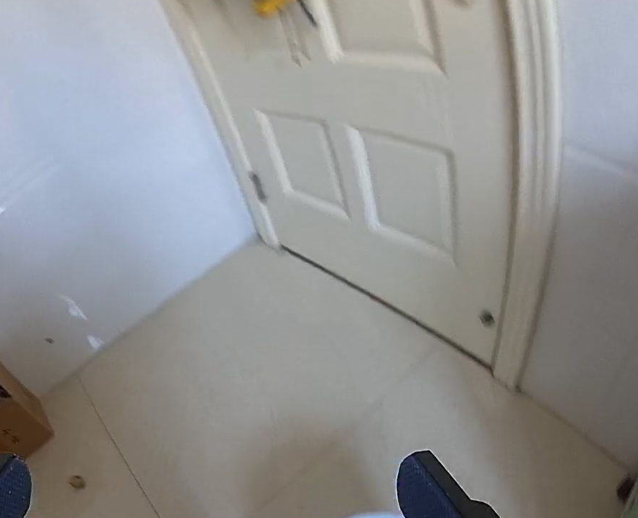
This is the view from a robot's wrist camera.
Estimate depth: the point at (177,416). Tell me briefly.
Looks like 1.101 meters.
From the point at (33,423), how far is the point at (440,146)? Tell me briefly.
1.268 meters
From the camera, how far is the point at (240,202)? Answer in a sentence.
The camera is 1.557 meters from the point at (240,202).
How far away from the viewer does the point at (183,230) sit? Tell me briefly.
Close to 1.425 meters.
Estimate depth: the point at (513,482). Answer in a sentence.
It's roughly 0.818 meters from the lens.
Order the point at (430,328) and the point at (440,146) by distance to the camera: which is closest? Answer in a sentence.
It looks like the point at (440,146) is nearer.
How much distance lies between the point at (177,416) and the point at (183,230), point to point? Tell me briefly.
Best guess: 0.621 meters.
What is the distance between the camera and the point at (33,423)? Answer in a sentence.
It's roughly 1.022 meters from the lens.
